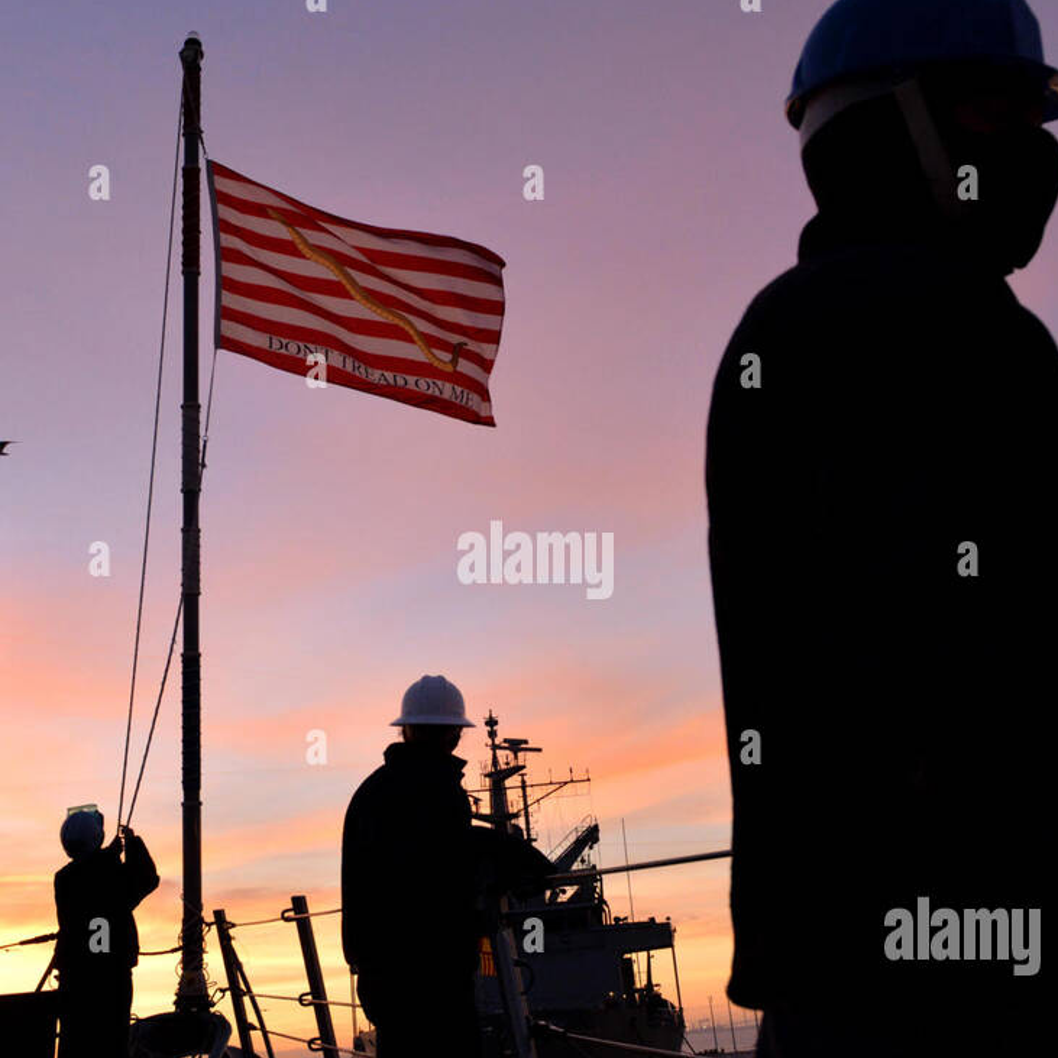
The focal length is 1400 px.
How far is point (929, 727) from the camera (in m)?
1.25
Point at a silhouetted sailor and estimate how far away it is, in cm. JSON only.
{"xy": [980, 689], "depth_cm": 124.1}
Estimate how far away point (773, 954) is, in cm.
131.5
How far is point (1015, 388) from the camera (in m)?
1.31
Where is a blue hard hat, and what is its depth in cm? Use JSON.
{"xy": [931, 32], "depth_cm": 146.0}
